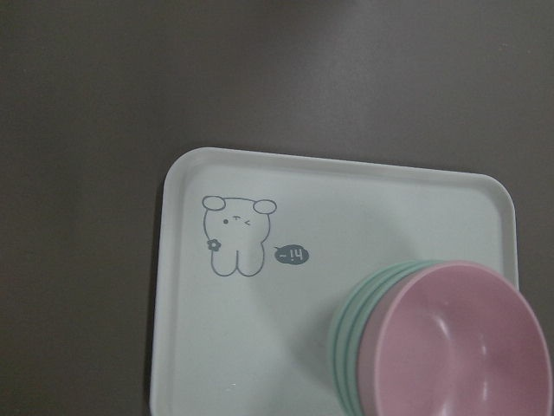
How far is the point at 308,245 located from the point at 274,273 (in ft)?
0.118

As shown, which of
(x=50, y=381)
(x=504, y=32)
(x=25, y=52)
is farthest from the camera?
(x=504, y=32)

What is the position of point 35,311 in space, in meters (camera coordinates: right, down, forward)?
(-0.171, 0.071, 0.284)

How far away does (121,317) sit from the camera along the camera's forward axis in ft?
0.967

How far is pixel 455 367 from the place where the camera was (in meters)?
0.295

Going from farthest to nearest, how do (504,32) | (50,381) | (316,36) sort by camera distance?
1. (504,32)
2. (316,36)
3. (50,381)

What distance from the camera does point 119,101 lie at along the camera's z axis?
0.315 m

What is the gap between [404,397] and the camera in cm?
29.1

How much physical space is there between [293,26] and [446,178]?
0.191m

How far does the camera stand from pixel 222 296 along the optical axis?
1.019 feet

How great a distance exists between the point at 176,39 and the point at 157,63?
0.027 m

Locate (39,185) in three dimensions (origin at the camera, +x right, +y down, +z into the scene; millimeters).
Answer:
(-175, -19, 295)

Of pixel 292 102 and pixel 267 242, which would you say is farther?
pixel 292 102

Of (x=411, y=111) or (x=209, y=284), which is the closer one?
(x=209, y=284)

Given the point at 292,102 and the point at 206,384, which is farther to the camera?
the point at 292,102

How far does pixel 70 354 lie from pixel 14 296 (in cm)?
5.7

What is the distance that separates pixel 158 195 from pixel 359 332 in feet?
0.587

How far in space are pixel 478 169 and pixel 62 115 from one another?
0.358 meters

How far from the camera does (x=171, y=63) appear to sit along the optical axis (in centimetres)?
32.7

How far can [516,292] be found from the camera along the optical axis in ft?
0.835

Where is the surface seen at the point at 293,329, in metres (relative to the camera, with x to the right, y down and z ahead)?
(0.013, 0.094, 0.318)

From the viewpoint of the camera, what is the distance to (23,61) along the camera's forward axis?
0.303 metres

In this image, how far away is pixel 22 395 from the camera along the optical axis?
0.904 ft
